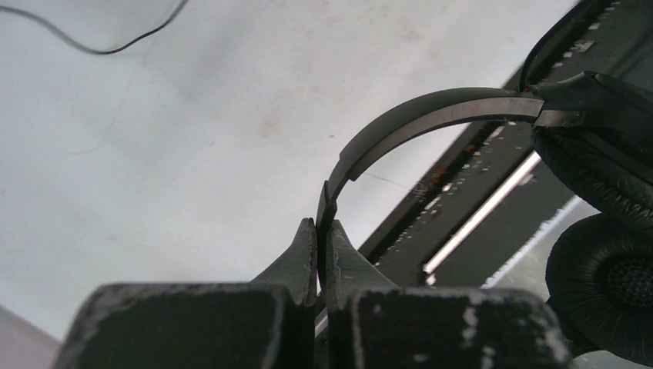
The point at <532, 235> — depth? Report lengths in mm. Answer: Around 375 millimetres.
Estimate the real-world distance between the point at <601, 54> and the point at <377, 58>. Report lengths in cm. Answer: I'd say 22.3 centimetres.
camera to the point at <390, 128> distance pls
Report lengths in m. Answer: It's about 0.115 metres away.
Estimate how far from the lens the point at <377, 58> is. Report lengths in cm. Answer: Close to 33.7 centimetres.
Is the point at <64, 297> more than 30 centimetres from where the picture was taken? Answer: yes
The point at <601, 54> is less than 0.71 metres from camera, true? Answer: yes
